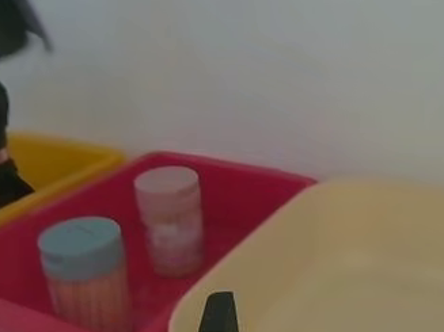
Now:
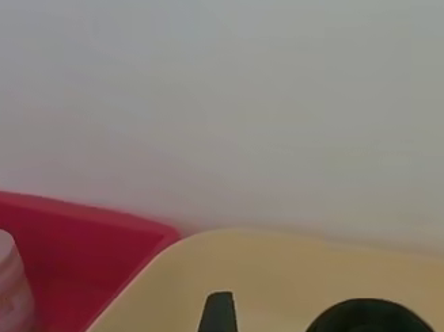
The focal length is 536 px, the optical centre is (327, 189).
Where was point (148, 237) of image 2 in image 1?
[289, 184]
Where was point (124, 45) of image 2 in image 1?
[289, 32]
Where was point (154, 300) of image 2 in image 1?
[299, 225]
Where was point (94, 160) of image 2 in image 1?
[251, 126]
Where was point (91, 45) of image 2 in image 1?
[264, 33]
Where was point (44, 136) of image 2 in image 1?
[215, 106]
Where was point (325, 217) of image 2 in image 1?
[435, 175]
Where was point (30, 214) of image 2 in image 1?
[198, 168]
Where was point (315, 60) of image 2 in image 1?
[437, 42]
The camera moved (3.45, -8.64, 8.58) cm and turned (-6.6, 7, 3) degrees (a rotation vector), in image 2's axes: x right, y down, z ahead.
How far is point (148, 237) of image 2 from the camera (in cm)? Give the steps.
Match in image 1: (289, 184)
Lens distortion: small
Without the rotation = (289, 184) rotated by (6.6, -7, -3) degrees = (220, 125)
Disparity in y = 125 - 237 = -112 px
Pixels from centre = 125 - 189 = -64 px
Depth = (focal length × move down - pixels from centre × move ahead) / disparity = (536 × (-8.64) - (-64) × 8.58) / (-112) = (-4631.04 - (-549.12)) / (-112) = -4081.92 / (-112) = 36.4 cm
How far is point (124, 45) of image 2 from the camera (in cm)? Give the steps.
Match in image 1: (289, 32)
Lens distortion: small
Without the rotation = (289, 32) rotated by (6.6, -7, -3) degrees = (209, -37)
Disparity in x = 209 - 124 = 85 px
Pixels from centre = 209 - 327 = -118 px
Depth = (focal length × move right - pixels from centre × move ahead) / disparity = (536 × 3.45 - (-118) × 8.58) / 85 = (1849.2 - (-1012.44)) / 85 = 2861.64 / 85 = 33.7 cm
